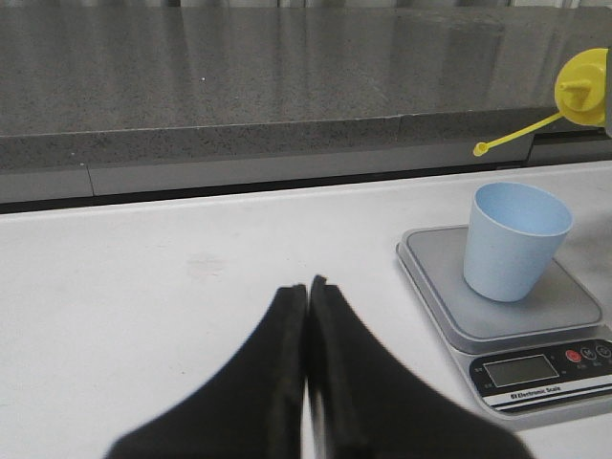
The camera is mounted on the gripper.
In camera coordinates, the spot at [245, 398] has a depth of 6 centimetres.
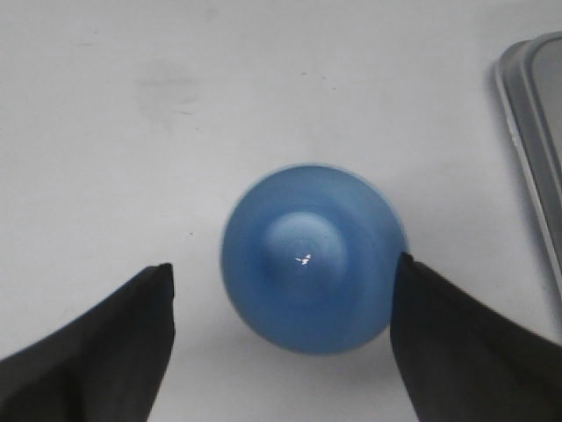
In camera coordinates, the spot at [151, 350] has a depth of 10 centimetres.
